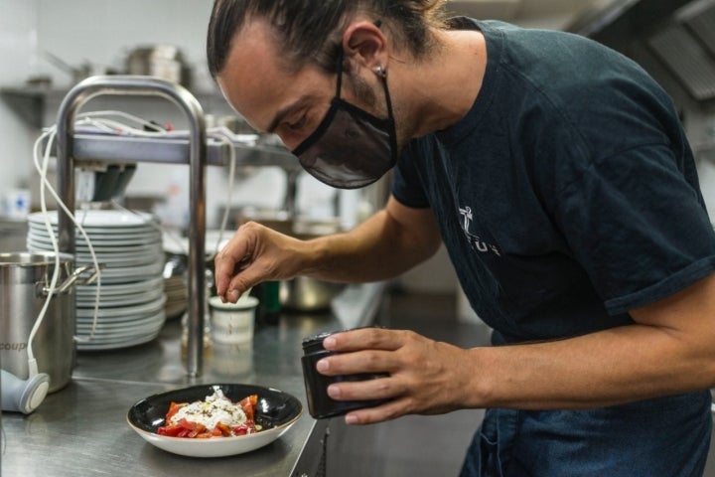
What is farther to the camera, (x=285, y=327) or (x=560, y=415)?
(x=285, y=327)

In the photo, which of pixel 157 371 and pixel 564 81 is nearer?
pixel 564 81

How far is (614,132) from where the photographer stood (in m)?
0.84

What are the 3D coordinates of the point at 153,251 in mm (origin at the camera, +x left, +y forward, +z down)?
(482, 1599, 32)

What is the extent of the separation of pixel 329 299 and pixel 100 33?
395 cm

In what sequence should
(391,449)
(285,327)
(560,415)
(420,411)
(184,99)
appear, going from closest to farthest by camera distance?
(420,411)
(560,415)
(184,99)
(285,327)
(391,449)

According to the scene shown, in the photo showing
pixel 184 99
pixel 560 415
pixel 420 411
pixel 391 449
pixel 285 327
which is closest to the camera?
pixel 420 411

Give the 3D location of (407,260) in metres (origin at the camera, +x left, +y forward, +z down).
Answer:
(-0.12, 1.58, 0.05)

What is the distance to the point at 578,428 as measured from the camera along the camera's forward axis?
1.14 meters

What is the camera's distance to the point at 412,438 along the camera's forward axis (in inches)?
139

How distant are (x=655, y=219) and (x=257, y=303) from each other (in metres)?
1.13

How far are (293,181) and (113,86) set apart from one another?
67.1 inches

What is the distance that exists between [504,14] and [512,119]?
4933 millimetres

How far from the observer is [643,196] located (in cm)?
83

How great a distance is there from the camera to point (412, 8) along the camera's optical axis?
0.98 meters

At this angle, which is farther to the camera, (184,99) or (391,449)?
(391,449)

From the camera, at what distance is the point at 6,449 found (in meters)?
1.00

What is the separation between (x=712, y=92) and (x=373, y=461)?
326cm

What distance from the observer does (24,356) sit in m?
1.16

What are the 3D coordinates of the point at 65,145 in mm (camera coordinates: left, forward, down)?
(608, 1406, -193)

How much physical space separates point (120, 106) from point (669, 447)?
4931mm

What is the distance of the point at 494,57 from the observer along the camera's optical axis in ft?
3.15

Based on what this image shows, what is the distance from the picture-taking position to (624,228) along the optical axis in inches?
32.9
